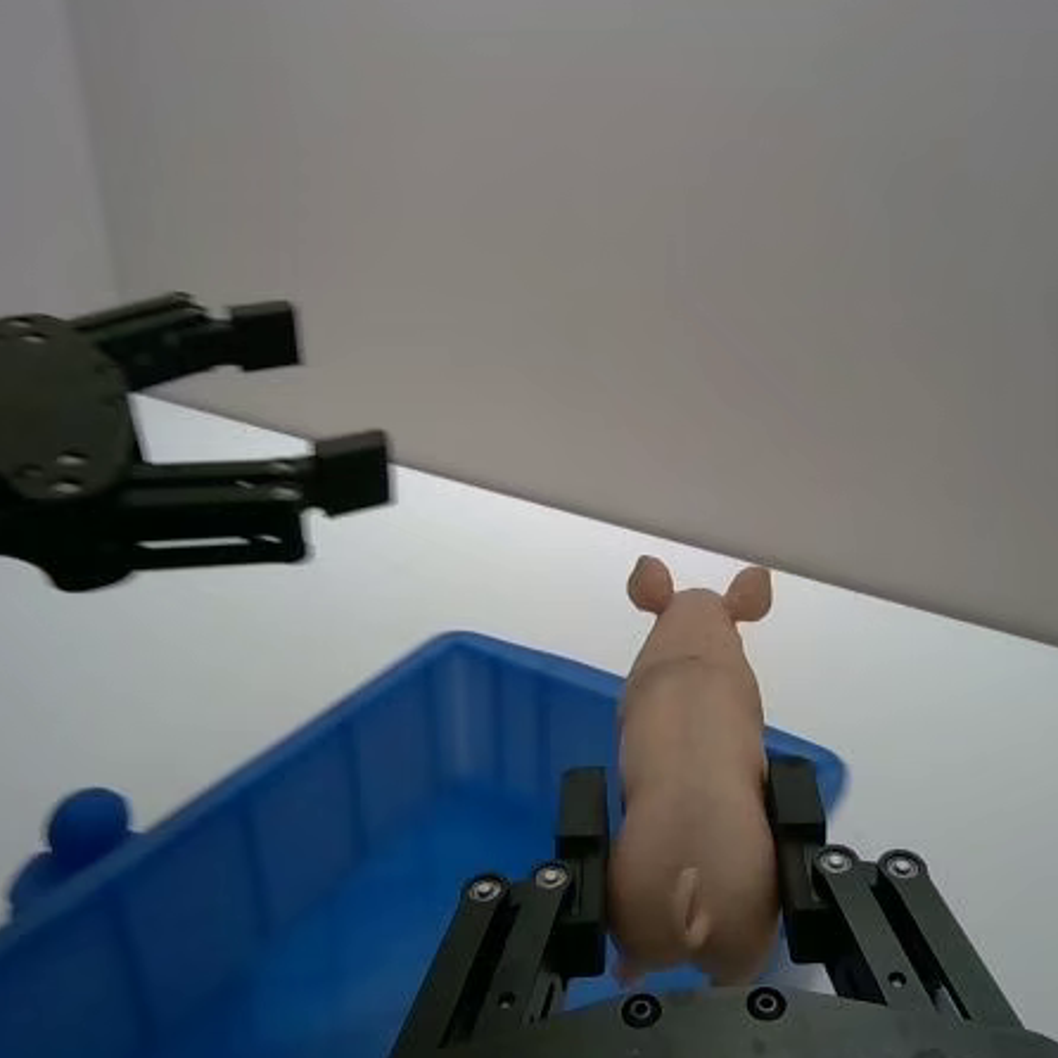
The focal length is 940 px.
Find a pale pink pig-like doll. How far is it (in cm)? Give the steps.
Position in the image: (689, 755)
Edges: (620, 769), (765, 769)
Span in the image = 765 - 620 = 145 px
True span ≈ 2.5 cm
Depth = focal length × true span / span in the image = 940 × 2.5 / 145 = 16.2 cm
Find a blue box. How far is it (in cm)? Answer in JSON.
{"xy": [380, 784], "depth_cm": 36.5}
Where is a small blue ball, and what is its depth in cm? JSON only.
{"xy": [84, 819], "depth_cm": 32.7}
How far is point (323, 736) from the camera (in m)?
0.330
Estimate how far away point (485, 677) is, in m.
0.389
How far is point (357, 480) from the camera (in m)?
0.229
